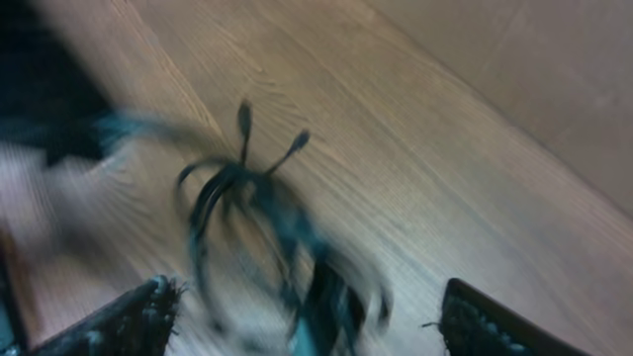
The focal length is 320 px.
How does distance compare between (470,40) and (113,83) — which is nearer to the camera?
(470,40)

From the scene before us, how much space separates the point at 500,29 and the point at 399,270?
36.4 cm

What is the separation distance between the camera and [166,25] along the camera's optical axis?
0.643m

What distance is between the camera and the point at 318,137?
521mm

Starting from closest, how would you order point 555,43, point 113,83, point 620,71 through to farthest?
point 620,71
point 555,43
point 113,83

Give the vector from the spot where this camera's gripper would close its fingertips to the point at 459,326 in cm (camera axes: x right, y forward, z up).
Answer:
(3.8, -1.2, -0.5)

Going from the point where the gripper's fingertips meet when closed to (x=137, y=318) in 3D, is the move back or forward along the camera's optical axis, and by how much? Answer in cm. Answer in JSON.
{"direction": "back", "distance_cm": 2.4}

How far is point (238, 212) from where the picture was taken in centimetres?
47.7

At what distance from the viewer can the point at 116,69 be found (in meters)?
0.603

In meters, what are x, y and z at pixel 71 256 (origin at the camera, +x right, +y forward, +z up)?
(-0.354, 0.465, -0.118)

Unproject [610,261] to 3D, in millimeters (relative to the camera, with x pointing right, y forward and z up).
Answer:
(394, 421, -113)

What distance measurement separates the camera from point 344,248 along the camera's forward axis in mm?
447

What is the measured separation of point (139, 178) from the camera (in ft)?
1.668

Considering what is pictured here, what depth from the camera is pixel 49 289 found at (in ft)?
1.469

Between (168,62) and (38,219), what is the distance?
339 mm

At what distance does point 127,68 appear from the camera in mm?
603

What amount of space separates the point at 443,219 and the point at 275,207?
24.4 centimetres

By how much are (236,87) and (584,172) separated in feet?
1.847

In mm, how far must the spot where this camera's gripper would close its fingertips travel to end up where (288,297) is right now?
355

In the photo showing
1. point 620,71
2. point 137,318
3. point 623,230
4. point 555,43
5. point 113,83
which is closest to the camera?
point 137,318

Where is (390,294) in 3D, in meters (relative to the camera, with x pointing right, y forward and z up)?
(0.100, 0.420, -0.155)

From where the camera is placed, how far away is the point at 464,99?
1.757 ft

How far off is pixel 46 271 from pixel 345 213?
44.0 cm

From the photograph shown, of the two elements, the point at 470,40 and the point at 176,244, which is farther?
the point at 470,40

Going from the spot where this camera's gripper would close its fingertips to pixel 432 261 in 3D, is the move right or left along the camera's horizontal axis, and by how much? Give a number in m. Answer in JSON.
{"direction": "right", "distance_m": 0.162}

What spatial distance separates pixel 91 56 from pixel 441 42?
65.7 centimetres
